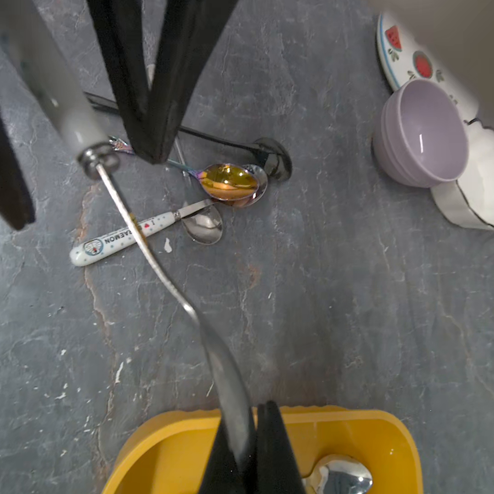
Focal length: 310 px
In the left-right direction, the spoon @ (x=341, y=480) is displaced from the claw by 8.0 cm right.
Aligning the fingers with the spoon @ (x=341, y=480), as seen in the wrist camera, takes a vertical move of 20.5 cm down.
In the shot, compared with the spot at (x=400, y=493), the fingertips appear higher.
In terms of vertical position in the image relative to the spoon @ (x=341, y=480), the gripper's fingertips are further up.
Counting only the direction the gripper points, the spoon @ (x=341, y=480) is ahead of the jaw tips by 9.2 cm.
